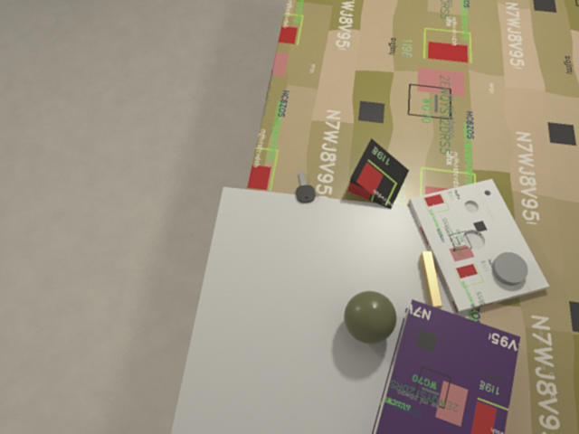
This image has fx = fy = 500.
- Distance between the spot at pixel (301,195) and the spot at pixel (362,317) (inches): 8
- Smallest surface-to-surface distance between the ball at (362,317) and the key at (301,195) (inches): 6
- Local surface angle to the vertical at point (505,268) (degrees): 90
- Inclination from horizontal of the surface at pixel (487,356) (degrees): 0
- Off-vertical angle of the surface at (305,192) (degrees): 90
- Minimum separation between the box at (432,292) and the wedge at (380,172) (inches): 3
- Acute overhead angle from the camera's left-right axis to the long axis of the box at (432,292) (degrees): 87
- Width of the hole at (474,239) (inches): 1
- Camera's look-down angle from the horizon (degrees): 62
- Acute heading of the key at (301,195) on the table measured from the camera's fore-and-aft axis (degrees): 10
